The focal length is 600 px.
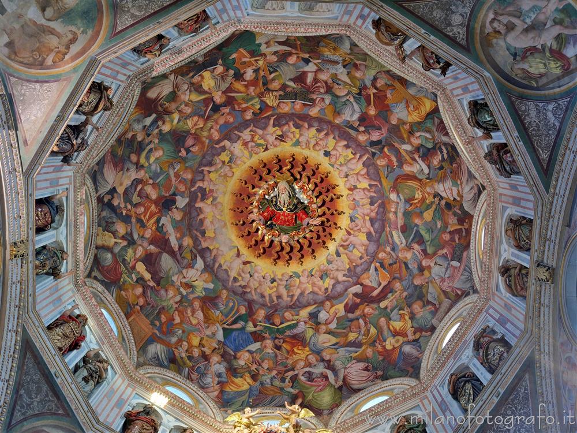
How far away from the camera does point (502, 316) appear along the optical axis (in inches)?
647

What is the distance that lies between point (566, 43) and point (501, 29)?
1.45 metres

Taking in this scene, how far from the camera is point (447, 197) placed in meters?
19.9

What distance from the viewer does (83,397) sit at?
51.7 feet

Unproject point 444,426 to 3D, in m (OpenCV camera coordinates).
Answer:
(4.33, 5.82, 16.64)

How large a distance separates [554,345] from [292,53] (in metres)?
11.3

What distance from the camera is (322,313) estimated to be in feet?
73.0

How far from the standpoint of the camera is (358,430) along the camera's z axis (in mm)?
18516

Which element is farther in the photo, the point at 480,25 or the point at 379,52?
the point at 379,52

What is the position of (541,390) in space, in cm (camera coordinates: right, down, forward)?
(597, 411, 1416)

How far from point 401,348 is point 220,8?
1253 cm

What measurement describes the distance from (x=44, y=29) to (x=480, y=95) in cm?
1034

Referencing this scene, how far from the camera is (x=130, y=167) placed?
65.9 feet

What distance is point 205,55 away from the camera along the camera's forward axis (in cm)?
1845

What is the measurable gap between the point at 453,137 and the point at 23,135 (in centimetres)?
1168

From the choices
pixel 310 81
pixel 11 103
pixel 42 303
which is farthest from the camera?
pixel 310 81

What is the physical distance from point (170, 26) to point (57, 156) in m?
4.37

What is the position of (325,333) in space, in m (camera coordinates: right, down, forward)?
(1.34, 4.27, 21.89)

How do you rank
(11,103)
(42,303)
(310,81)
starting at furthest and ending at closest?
(310,81), (42,303), (11,103)

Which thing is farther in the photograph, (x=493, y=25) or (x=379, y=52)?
(x=379, y=52)

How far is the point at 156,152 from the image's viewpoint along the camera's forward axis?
20.6 meters

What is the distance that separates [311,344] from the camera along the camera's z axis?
71.5 feet
